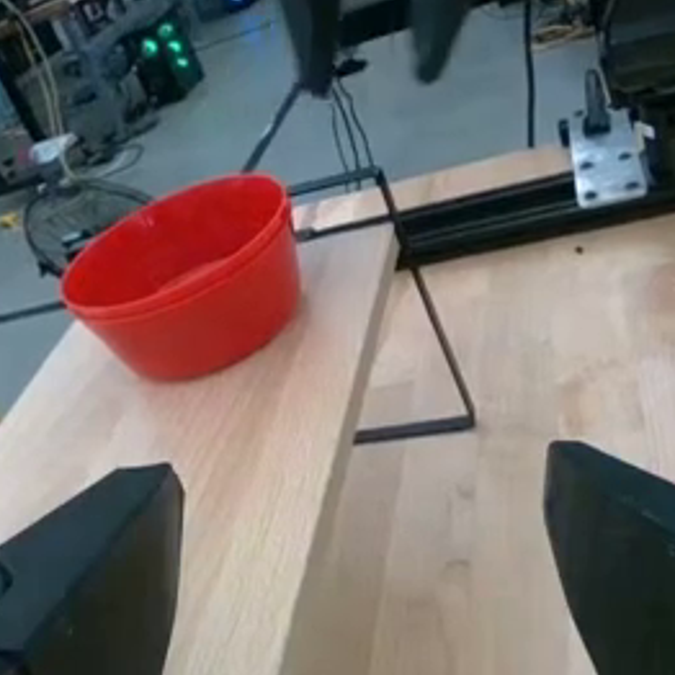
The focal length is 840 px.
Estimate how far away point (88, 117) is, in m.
4.54
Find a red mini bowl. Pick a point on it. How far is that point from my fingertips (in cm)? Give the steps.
Where the fingertips would meet: at (355, 474), depth ≈ 11.0 cm
Red mini bowl: at (199, 320), depth ≈ 36.2 cm
Forward = object depth - fingertip depth = 36.2 - 11.0 = 25.2 cm
Right of the fingertips ≈ -4.4 cm
Down from the fingertips ≈ -2.2 cm
Total distance = sqrt(forward^2 + right^2 + down^2) = sqrt(25.2^2 + (-4.4)^2 + (-2.2)^2) = 25.7 cm
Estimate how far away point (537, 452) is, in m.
0.48
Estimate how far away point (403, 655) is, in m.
0.40
